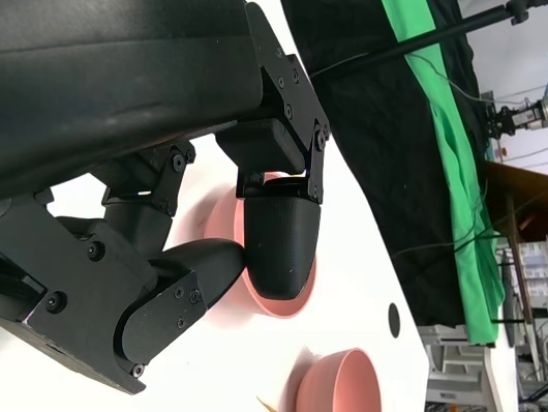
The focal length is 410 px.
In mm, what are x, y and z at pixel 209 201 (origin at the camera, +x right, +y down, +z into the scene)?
(-55, -4, 348)

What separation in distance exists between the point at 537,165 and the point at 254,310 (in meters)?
1.65

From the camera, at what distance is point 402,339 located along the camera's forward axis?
0.70m

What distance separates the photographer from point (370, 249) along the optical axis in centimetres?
64.3

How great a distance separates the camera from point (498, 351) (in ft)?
4.26

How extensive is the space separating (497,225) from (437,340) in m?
0.35

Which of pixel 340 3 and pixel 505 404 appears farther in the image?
pixel 505 404

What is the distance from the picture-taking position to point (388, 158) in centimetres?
90.2

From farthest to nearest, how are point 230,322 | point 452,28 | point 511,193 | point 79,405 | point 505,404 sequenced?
point 505,404, point 511,193, point 452,28, point 230,322, point 79,405

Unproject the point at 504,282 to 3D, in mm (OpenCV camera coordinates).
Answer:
(702, 233, 1244)

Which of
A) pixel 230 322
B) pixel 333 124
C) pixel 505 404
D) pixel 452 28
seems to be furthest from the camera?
pixel 505 404

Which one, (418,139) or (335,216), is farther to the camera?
(418,139)

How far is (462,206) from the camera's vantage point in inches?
34.90

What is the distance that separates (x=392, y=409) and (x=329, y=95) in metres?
0.60

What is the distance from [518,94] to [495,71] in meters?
0.14

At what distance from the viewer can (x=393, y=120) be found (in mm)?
850

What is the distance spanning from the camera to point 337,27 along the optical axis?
77.4 centimetres

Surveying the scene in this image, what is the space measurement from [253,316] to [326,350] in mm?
145

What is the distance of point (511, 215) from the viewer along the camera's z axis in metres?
1.00

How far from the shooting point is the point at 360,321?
0.57 m

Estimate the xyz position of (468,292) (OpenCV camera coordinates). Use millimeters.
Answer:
(469, 208, 981)

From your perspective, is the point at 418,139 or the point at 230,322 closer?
the point at 230,322

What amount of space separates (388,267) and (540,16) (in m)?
1.56
